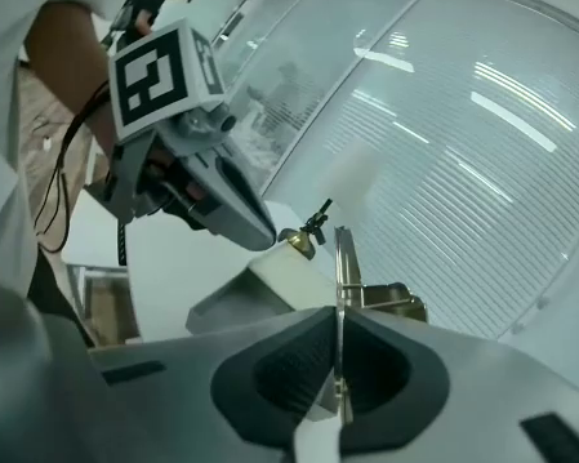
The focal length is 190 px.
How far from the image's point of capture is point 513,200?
31.6 centimetres

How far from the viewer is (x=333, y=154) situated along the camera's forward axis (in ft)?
2.394

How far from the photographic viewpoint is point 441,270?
467mm

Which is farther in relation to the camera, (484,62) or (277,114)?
(277,114)

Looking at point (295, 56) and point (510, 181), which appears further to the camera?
point (295, 56)

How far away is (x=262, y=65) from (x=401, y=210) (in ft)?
4.578

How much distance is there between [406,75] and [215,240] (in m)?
0.858

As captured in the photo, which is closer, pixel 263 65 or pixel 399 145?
pixel 399 145

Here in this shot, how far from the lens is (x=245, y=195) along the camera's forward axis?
19.5 cm

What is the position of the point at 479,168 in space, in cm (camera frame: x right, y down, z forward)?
(55.0, -17.4, 38.1)

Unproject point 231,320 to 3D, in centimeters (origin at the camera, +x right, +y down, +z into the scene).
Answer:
(-10.0, 14.9, 32.3)

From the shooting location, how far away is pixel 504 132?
309 millimetres

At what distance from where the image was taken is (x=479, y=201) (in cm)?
38.9

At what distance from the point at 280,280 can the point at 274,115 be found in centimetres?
98.8

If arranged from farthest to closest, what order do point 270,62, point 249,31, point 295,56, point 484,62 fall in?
point 249,31, point 270,62, point 295,56, point 484,62

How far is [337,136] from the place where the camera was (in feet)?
2.357

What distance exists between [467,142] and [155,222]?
2.797 ft

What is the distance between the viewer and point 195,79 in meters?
0.109

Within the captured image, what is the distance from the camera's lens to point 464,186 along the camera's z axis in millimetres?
415

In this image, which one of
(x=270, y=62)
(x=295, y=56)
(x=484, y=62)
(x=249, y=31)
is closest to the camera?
(x=484, y=62)

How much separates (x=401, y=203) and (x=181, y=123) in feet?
2.006

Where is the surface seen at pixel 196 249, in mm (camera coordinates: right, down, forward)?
(-192, 39, 402)

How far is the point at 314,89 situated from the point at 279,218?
0.681 meters
